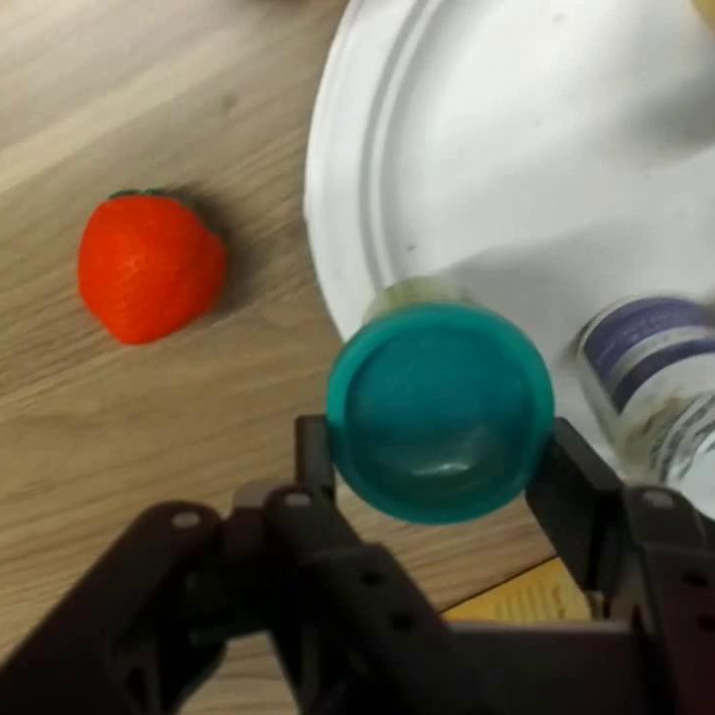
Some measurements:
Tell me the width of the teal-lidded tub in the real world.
50 millimetres
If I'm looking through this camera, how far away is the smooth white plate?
226 millimetres
